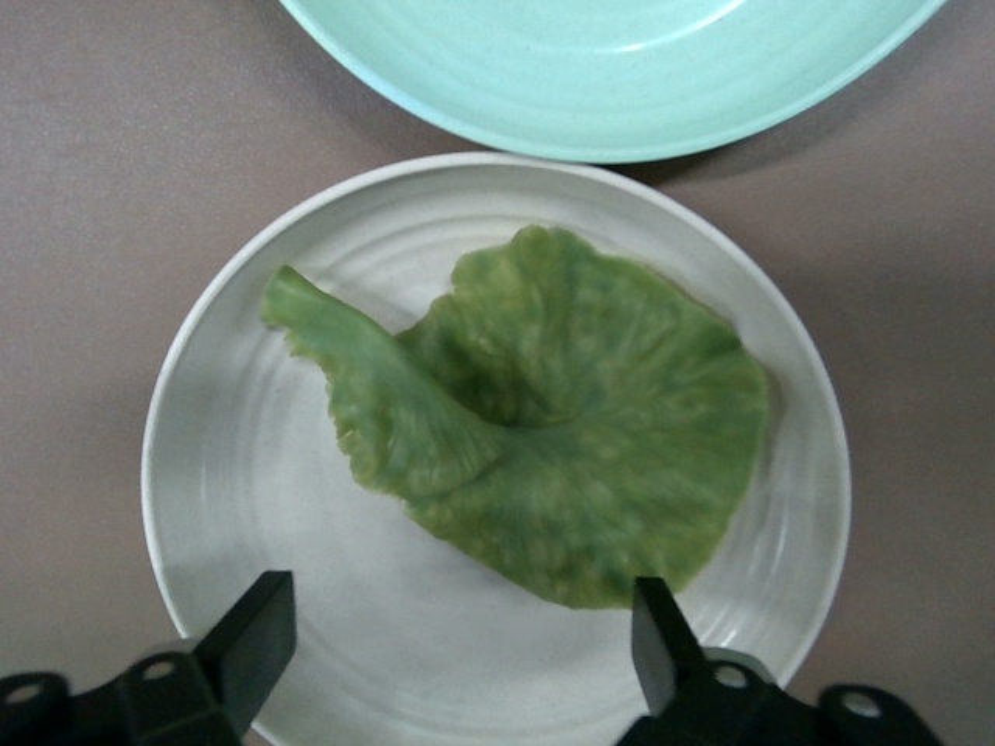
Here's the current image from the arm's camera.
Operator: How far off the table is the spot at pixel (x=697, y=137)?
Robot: 2.6cm
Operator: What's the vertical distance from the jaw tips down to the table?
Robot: 3.6cm
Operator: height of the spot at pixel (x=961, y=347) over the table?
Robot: 0.0cm
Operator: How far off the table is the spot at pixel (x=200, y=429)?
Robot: 1.7cm
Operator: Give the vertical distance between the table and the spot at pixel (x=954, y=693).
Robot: 0.0cm
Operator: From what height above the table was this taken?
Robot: 17.8cm
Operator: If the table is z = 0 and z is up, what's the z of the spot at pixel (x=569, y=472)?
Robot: 1.6cm
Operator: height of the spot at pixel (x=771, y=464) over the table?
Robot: 1.8cm
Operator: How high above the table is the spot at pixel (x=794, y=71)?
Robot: 2.1cm
